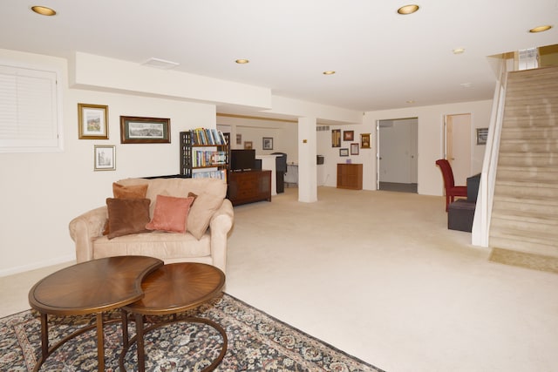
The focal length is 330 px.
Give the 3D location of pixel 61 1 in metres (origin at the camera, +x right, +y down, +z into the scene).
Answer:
(-1.69, -1.44, 2.59)

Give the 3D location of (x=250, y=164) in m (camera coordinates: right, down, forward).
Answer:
(-0.69, -0.53, 8.05)

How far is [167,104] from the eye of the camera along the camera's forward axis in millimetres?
5137

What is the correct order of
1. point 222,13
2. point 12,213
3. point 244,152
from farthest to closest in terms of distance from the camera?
point 244,152 → point 12,213 → point 222,13

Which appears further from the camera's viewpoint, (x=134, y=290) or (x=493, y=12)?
(x=493, y=12)

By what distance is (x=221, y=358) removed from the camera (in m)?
2.05

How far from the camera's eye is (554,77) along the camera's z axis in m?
6.45

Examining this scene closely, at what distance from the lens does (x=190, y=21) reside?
119 inches

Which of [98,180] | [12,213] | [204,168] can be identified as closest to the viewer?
[12,213]

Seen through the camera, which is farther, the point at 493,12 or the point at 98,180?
the point at 98,180

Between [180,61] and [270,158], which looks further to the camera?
[270,158]

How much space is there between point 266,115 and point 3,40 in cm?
495

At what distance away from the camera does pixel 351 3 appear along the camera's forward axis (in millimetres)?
2719

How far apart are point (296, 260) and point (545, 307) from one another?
7.58 ft

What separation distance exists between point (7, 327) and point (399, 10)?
13.2 ft

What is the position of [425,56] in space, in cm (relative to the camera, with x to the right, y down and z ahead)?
(188, -166, 425)

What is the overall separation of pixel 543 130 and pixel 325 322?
5.46 meters

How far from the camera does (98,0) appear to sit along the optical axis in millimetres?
2580

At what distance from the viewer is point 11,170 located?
369cm

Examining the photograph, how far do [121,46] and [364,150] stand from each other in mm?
8063

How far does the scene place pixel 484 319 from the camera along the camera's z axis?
8.23 feet

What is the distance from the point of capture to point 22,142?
374 cm

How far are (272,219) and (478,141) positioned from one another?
5.82m
